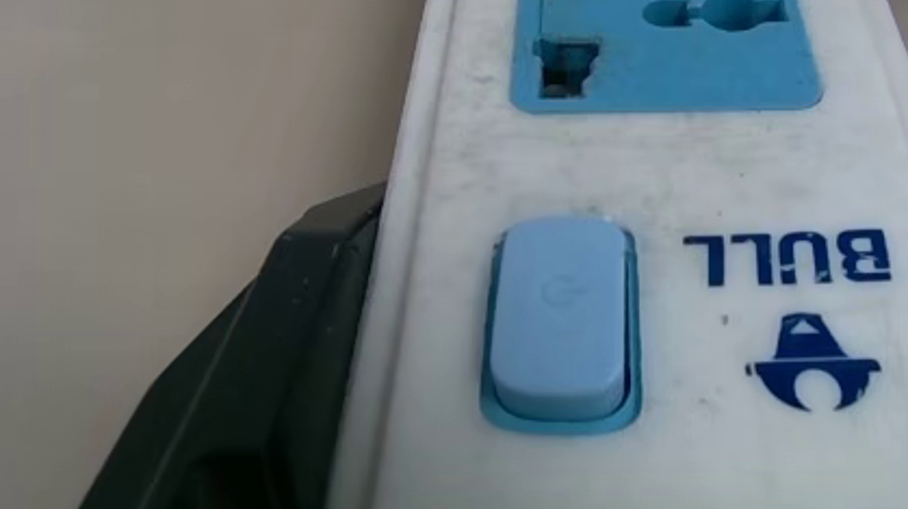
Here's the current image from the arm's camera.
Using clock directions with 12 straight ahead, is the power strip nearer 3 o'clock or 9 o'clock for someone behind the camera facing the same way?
3 o'clock
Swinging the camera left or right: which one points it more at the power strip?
right
